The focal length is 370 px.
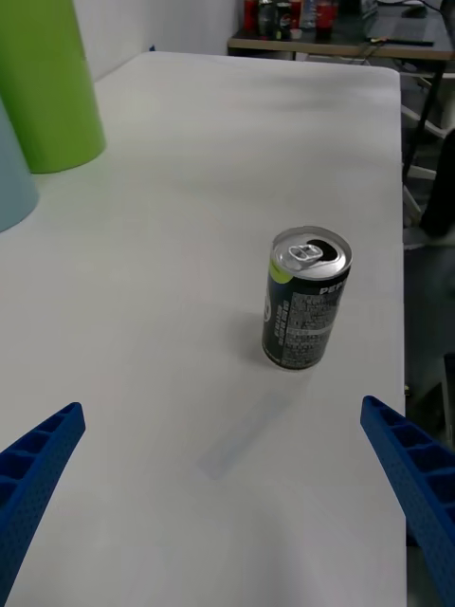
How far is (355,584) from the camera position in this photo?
0.20 metres

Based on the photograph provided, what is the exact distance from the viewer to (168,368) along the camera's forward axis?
30.2cm

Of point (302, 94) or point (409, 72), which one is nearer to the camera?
point (302, 94)

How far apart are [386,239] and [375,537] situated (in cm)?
29.5

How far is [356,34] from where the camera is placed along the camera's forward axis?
141.4cm

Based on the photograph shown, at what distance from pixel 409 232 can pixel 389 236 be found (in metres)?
1.37

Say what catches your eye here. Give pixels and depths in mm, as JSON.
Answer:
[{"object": "can", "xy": [304, 309], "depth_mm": 242}]

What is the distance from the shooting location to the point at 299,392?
0.28m

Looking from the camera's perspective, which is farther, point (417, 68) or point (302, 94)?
point (417, 68)

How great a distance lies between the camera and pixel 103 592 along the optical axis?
0.672ft

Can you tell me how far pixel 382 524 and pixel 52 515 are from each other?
0.669 feet

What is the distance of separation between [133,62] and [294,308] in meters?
0.87

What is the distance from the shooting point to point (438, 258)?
154.9cm

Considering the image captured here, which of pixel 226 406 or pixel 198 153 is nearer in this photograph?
pixel 226 406

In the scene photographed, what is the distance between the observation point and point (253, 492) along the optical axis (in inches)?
9.29

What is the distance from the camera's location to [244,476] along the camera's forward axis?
243mm

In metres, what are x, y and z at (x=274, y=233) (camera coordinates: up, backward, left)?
(0.080, -0.418, -0.054)

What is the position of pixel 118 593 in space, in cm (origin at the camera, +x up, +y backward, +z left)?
(-15.9, -20.4, 6.0)
